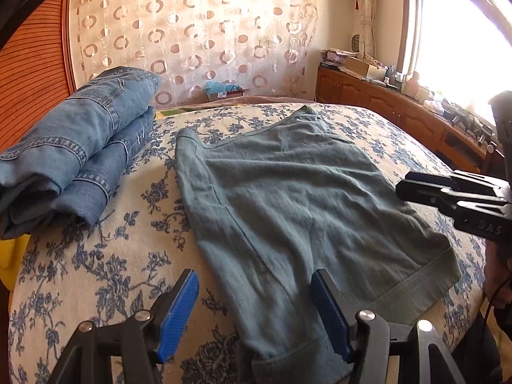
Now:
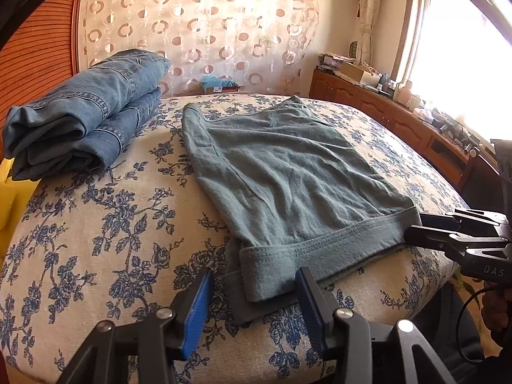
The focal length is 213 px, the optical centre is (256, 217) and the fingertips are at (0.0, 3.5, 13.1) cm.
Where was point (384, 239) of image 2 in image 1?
[420, 302]
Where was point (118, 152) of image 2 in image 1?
[105, 202]
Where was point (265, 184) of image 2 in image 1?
[281, 249]
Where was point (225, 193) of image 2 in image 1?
[230, 271]
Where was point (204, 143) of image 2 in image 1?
[202, 185]
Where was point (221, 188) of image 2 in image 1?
[225, 262]
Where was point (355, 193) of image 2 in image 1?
[387, 239]
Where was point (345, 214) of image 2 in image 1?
[376, 278]
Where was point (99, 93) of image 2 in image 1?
[72, 135]
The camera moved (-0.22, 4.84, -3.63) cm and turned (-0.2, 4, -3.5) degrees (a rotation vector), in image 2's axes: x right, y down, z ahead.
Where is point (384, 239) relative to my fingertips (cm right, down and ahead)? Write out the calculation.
In image 1: (420, 302)
Lens distortion: too large to triangulate
Depth ≈ 15.3 cm
Right of the camera ≈ 10.6 cm
Down from the camera ≈ 1.8 cm
From the fingertips = (right, down, depth) − fingertips = (10.6, 1.8, 15.3) − (0.0, 3.5, 13.1) = (10.6, -1.7, 2.2) cm
Between the fingers? no
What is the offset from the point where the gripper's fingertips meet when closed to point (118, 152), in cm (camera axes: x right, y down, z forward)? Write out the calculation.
In image 1: (105, 202)
Lens distortion: too large to triangulate
Depth ≈ 19.4 cm
Right of the camera ≈ -15.4 cm
Down from the camera ≈ -7.3 cm
From the fingertips = (right, down, depth) − fingertips = (-15.4, -7.3, 19.4) − (0.0, 3.5, 13.1) = (-15.4, -10.8, 6.3) cm
Between the fingers? no
